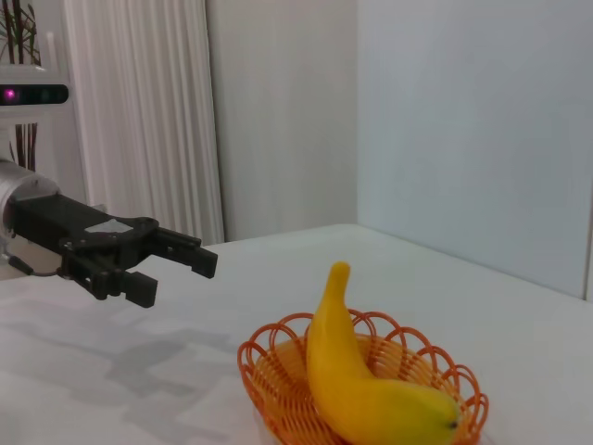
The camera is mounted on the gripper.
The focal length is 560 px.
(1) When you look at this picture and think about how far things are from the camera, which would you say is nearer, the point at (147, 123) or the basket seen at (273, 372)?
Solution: The basket seen at (273, 372)
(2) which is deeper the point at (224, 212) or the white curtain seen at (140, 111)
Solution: The point at (224, 212)
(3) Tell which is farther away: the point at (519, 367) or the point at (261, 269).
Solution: The point at (261, 269)
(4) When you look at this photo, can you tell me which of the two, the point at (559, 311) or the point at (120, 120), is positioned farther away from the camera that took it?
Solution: The point at (120, 120)
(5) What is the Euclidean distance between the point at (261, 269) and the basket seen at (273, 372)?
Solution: Approximately 36cm
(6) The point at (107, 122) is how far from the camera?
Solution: Approximately 161cm
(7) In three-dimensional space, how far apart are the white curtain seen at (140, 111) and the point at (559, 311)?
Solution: Approximately 136cm
